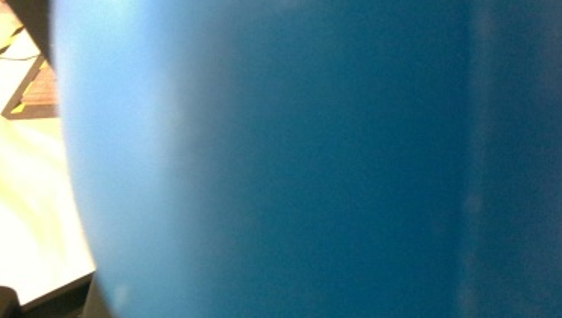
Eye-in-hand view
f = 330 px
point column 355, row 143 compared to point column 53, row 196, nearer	point column 355, row 143
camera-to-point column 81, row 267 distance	0.333 m
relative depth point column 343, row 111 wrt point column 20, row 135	-0.301 m
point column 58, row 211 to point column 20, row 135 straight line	0.096 m
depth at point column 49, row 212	0.329 m
